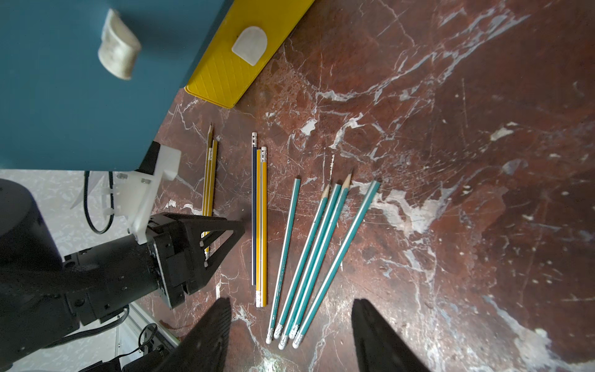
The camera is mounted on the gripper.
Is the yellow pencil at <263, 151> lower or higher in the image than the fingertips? Higher.
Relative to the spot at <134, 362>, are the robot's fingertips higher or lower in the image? Higher.
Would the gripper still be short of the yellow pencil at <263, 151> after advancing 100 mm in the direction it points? Yes.
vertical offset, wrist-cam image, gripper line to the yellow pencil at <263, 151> 5 mm up.
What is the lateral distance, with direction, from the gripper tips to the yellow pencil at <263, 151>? 37 mm to the left.
